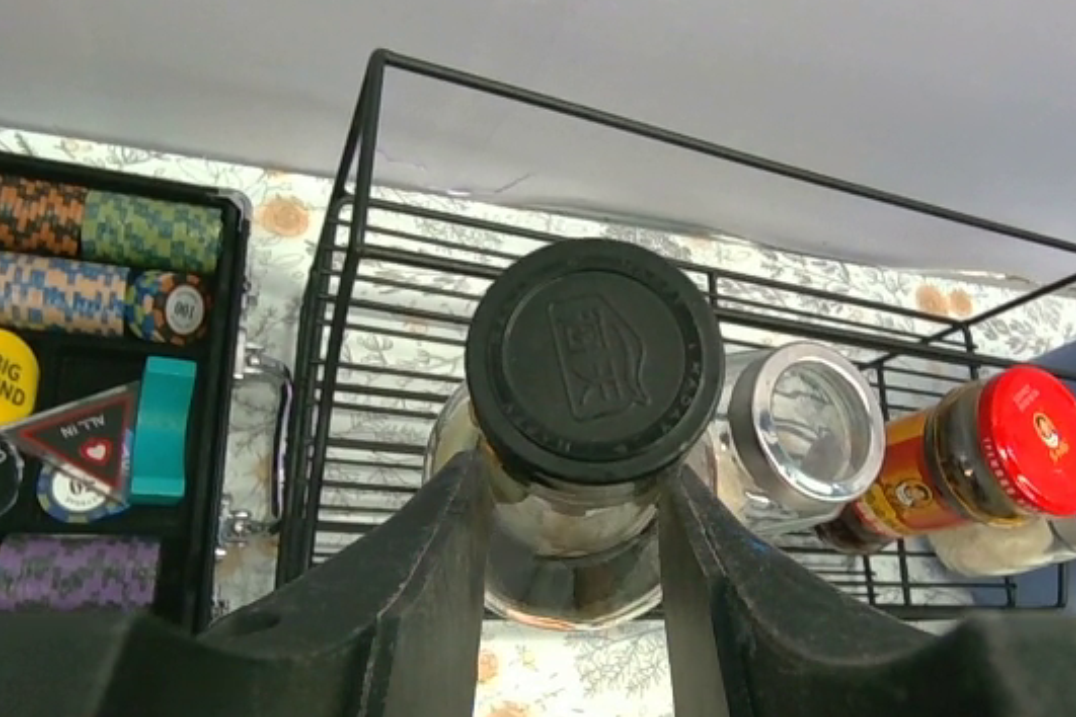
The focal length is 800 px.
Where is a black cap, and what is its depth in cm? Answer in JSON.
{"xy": [592, 351], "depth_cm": 10.3}
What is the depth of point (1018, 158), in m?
0.557
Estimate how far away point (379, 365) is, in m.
0.508
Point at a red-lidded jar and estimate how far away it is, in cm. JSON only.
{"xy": [1002, 454], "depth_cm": 32.1}
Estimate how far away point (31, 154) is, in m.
0.425
